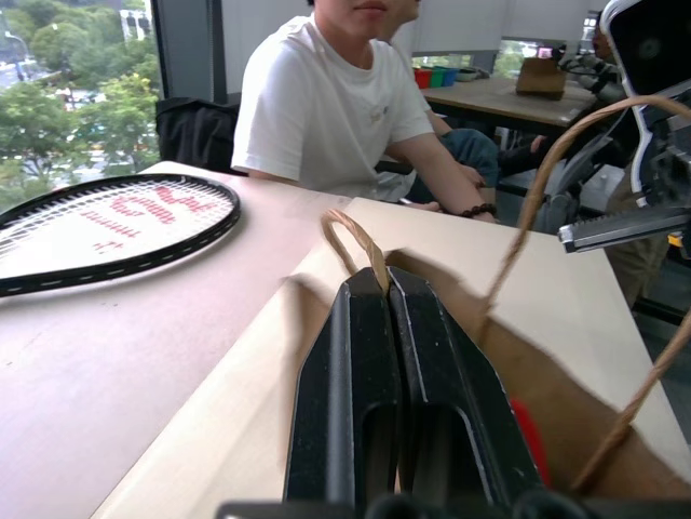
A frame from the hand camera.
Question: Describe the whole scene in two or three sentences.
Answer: A black gripper is holding a twisted handle of a brown paper bag at a pale table, with a racket lying to the left. A person in a white T-shirt sits across the table, with other people and another table behind. Green trees and a street can be seen through the window.

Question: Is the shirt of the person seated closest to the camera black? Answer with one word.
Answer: No

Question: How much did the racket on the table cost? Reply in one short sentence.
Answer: The photo can't show what the racket cost.

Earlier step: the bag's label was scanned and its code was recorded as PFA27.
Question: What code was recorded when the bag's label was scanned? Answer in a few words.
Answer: The code was PFA27.

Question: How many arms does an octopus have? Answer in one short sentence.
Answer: An octopus has eight arms.

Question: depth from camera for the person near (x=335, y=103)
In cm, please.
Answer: 81.9 centimetres

